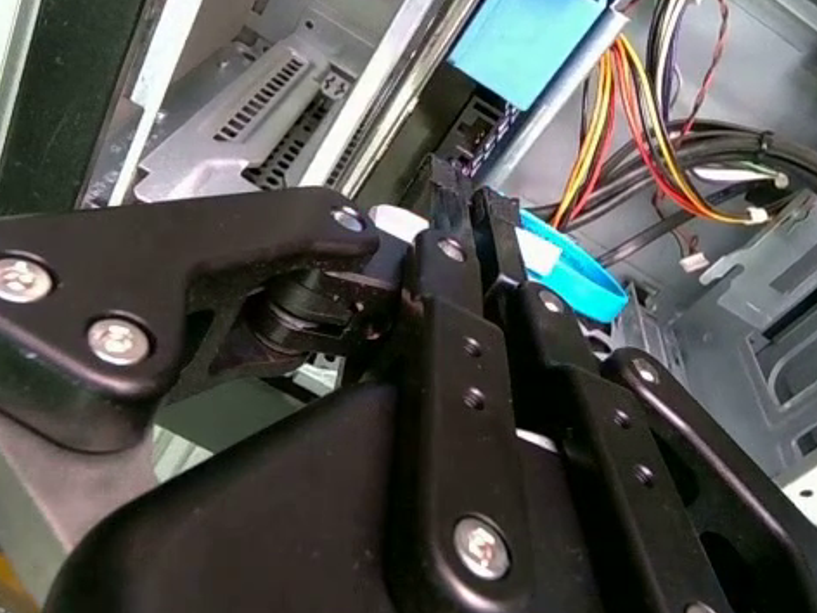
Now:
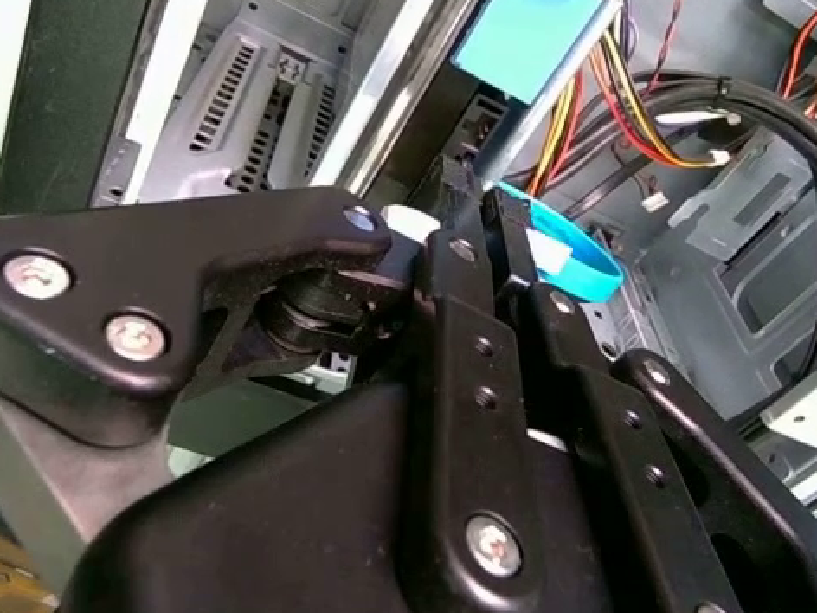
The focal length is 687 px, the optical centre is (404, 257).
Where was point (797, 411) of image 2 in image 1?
[803, 483]
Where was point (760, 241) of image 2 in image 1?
[805, 319]
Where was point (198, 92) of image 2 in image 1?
[236, 91]
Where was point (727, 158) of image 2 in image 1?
[766, 217]
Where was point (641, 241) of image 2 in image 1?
[677, 303]
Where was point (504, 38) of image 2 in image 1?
[501, 40]
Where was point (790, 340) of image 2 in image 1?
out of view
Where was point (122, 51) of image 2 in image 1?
[128, 10]
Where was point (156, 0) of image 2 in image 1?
out of view
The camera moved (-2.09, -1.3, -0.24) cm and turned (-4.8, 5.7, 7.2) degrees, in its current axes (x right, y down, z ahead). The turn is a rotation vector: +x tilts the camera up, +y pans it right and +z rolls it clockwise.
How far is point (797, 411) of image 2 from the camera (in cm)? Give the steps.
Match in image 1: (803, 483)
Lens distortion: small
Corrected for the turn = (803, 483) rotated by (4.8, -5.7, -7.2) degrees = (729, 368)
Parallax in x = 729 - 797 = -68 px
Pixels from centre = 729 - 404 = 325 px
Depth = (focal length * move right - pixels from centre * move ahead) / parallax = (687 * (-2.09) - 325 * (-0.24)) / (-68) = (-1435.83 - (-78)) / (-68) = -1357.83 / (-68) = 20.0 cm
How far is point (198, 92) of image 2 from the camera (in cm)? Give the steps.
Match in image 1: (236, 91)
Lens distortion: small
Corrected for the turn = (236, 91) rotated by (4.8, -5.7, -7.2) degrees = (132, 51)
Parallax in x = 132 - 198 = -66 px
Pixels from centre = 132 - 404 = -272 px
Depth = (focal length * move right - pixels from centre * move ahead) / parallax = (687 * (-2.09) - (-272) * (-0.24)) / (-66) = (-1435.83 - 65.28) / (-66) = -1501.11 / (-66) = 22.7 cm
